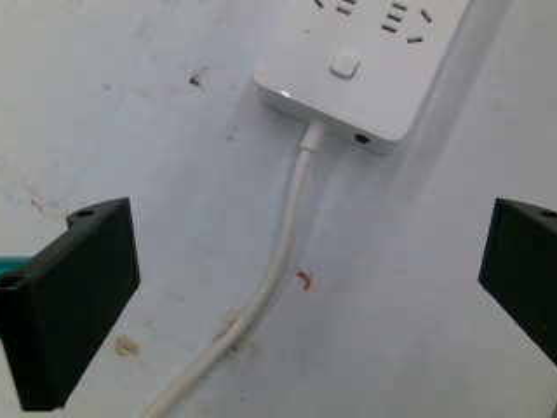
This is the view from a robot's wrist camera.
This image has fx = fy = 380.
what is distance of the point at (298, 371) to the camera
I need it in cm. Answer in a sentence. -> In this image, the depth of the point at (298, 371) is roughly 21.2 cm.
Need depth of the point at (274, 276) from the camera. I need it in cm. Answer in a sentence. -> The depth of the point at (274, 276) is 21.5 cm.
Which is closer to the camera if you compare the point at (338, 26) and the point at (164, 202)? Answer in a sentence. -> Comparing the point at (338, 26) and the point at (164, 202), the smaller distance from the camera belongs to the point at (338, 26).
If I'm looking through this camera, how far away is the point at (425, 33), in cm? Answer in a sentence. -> The distance between the lens and the point at (425, 33) is 19.2 cm.
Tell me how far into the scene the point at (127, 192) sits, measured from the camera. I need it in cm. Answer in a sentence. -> By my estimate, the point at (127, 192) is 23.1 cm from the camera.
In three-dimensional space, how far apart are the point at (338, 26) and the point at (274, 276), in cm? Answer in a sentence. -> The point at (274, 276) lies at a distance from the point at (338, 26) of about 13.8 cm.
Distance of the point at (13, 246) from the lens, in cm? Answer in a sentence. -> The point at (13, 246) sits 23.5 cm from the camera.
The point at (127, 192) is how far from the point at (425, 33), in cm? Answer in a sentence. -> A straight line from the point at (425, 33) to the point at (127, 192) would be 18.9 cm long.
